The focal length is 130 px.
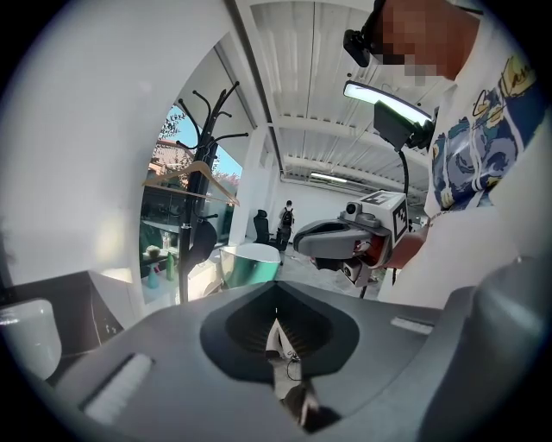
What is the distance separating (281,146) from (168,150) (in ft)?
8.320

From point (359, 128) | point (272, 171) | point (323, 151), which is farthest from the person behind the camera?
point (272, 171)

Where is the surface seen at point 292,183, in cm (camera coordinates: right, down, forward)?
(61.5, -133.5, 462.8)

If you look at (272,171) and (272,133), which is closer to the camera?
(272,133)

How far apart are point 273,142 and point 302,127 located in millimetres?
837

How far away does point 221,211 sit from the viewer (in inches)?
78.71

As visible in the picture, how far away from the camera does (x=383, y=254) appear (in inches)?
5.81

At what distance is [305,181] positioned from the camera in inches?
175.53

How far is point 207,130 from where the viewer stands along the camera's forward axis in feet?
1.722

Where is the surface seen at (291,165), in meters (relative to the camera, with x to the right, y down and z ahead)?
(0.503, -1.722, 3.903)

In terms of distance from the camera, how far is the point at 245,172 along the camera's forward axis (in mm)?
2061

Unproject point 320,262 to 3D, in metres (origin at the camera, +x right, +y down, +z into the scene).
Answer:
(0.071, 0.067, 0.196)

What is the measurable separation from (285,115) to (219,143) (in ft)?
4.729

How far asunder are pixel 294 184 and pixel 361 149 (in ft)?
8.474

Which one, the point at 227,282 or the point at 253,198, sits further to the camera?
the point at 253,198

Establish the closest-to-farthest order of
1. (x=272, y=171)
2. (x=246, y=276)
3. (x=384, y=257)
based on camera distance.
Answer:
(x=384, y=257) < (x=246, y=276) < (x=272, y=171)

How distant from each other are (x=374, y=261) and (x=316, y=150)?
3413 mm

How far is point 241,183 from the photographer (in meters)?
2.070

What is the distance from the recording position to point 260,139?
2.058m

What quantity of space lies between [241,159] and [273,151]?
1431 millimetres

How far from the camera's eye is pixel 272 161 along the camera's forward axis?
9.982 feet

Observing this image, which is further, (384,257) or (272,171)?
(272,171)

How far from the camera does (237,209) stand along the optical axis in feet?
6.895
